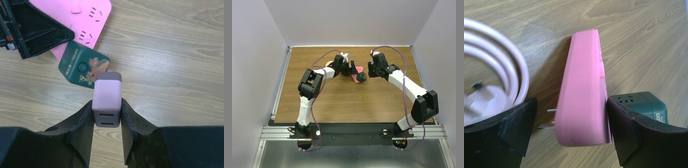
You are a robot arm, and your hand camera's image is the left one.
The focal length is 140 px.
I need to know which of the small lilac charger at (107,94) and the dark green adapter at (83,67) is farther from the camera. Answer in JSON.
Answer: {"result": "dark green adapter"}
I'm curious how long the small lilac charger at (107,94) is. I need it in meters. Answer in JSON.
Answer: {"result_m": 0.057}
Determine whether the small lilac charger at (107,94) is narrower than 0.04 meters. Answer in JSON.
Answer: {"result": true}
